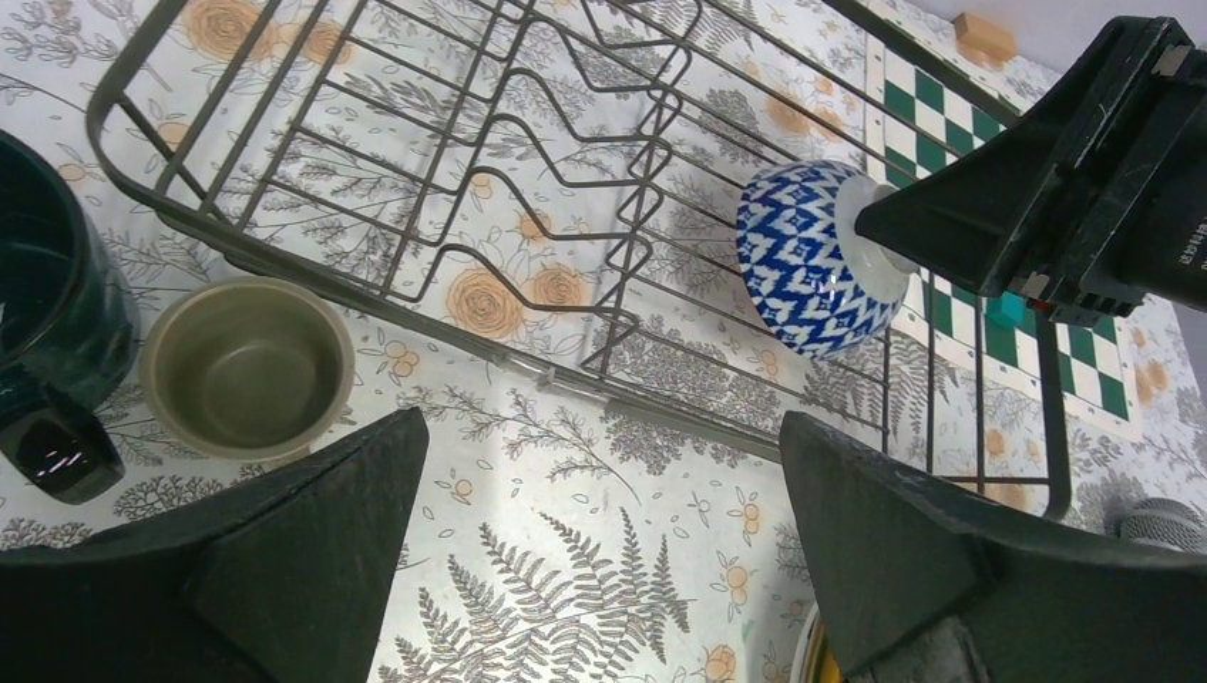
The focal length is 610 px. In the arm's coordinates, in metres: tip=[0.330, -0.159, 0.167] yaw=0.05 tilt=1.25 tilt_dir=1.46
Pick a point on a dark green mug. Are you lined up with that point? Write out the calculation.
Dark green mug: pixel (69, 313)
Spot straight below the gripper: (457, 490)
Error right in the picture ≈ -0.131 m
Error up in the picture ≈ 0.035 m
Picture right, in the arm's axes = (cos(yaw), sin(yaw)) = (cos(0.05), sin(0.05)) = (0.999, 0.050)
Picture up, in the arm's axes = (-sin(yaw), cos(yaw)) = (-0.050, 0.999)
Move = error right * picture right + error up * picture up = -0.131 * (0.999, 0.050) + 0.035 * (-0.050, 0.999) = (-0.133, 0.028) m
New position = tip + move = (0.330, -0.159) + (-0.133, 0.028) = (0.197, -0.131) m
Length of the move = sqrt((-0.133)^2 + 0.028^2) = 0.136 m
Lined up (within 0.02 m)? 0.136 >= 0.02, so no
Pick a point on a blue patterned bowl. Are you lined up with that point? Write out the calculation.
Blue patterned bowl: pixel (827, 283)
Spot straight below the gripper: (457, 490)
Error right in the picture ≈ 0.155 m
Error up in the picture ≈ 0.098 m
Picture right, in the arm's axes = (cos(yaw), sin(yaw)) = (cos(0.05), sin(0.05)) = (0.999, 0.050)
Picture up, in the arm's axes = (-sin(yaw), cos(yaw)) = (-0.050, 0.999)
Move = error right * picture right + error up * picture up = 0.155 * (0.999, 0.050) + 0.098 * (-0.050, 0.999) = (0.150, 0.106) m
New position = tip + move = (0.330, -0.159) + (0.150, 0.106) = (0.480, -0.053) m
Length of the move = sqrt(0.150^2 + 0.106^2) = 0.184 m
Lined up (within 0.02 m)? 0.184 >= 0.02, so no
